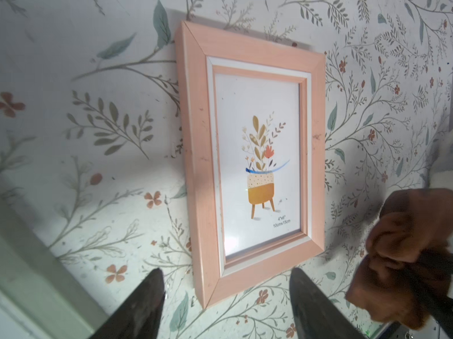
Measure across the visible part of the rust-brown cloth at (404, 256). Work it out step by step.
True span ≈ 14.3 cm
Opposite edges: (381, 321), (429, 189)
Span in pixels = sqrt((429 - 381)^2 + (321 - 189)^2) = 140 px
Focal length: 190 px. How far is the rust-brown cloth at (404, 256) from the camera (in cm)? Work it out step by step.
Depth = focal length * true span / span in pixels = 190 * 14.3 / 140 = 19.4 cm
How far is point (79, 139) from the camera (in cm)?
11.8
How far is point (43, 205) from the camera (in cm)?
11.2
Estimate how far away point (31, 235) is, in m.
0.109
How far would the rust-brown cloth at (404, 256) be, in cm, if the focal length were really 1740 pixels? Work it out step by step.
Depth = focal length * true span / span in pixels = 1740 * 14.3 / 140 = 177.7 cm
